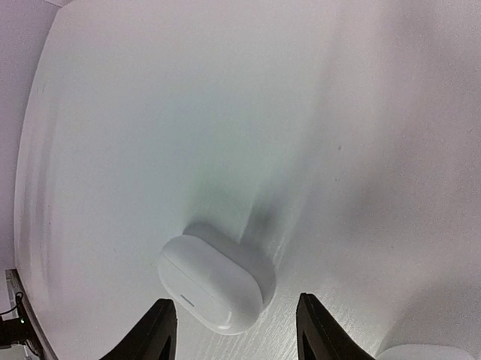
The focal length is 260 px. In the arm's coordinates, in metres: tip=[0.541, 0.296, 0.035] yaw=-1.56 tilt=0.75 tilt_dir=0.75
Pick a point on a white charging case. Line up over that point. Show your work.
White charging case: at (218, 292)
Going straight down, the gripper lands at: (271, 285)
Gap right in the image ≈ -0.020 m
Gap up in the image ≈ -0.001 m
Image right, in the arm's axes = (cos(yaw), sin(yaw)) = (cos(-1.56), sin(-1.56)) = (0.011, -1.000)
Image up, in the arm's axes = (-sin(yaw), cos(yaw)) = (1.000, 0.011)
Move = gap right × image right + gap up × image up = -0.020 × (0.011, -1.000) + (-0.001) × (1.000, 0.011) = (-0.001, 0.020) m
Target = tip + move = (0.541, 0.296) + (-0.001, 0.020) = (0.540, 0.316) m
Distance to move = √((-0.001)² + 0.020²) = 0.02002 m
Lined up already (within 0.02 m)? 0.02002 ≥ 0.02, so no
